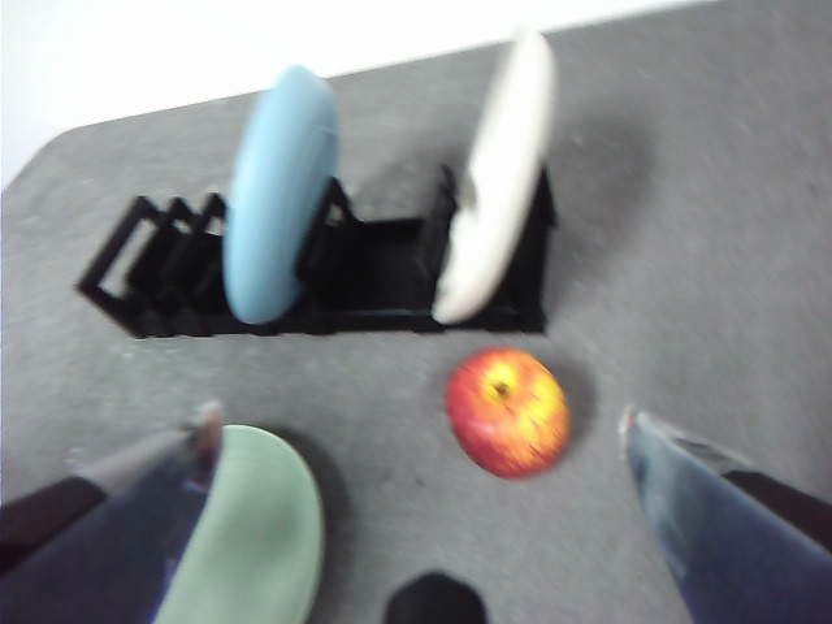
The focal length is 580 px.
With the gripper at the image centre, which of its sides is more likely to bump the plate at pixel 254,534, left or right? left
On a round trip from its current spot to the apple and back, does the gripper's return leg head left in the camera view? yes
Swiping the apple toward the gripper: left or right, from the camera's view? left
